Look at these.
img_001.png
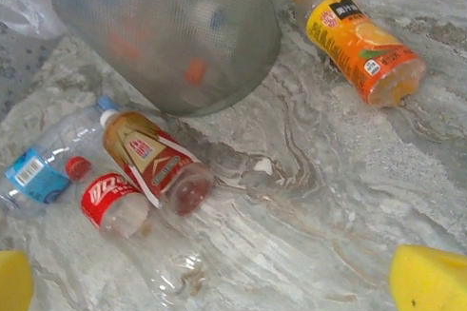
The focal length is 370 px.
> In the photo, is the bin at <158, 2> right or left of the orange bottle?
Left.
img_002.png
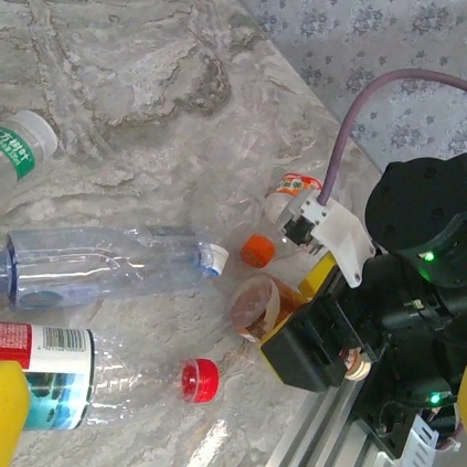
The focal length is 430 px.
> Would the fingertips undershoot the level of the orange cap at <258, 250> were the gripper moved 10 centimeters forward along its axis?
Yes.
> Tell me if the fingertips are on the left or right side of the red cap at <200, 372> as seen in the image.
Right.
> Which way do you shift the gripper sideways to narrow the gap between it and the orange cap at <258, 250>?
Right.
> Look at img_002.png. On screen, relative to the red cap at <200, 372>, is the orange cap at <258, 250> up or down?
Up.
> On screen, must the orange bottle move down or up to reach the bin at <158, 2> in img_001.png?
Up.
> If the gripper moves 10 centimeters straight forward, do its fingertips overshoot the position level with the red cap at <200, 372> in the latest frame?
No.
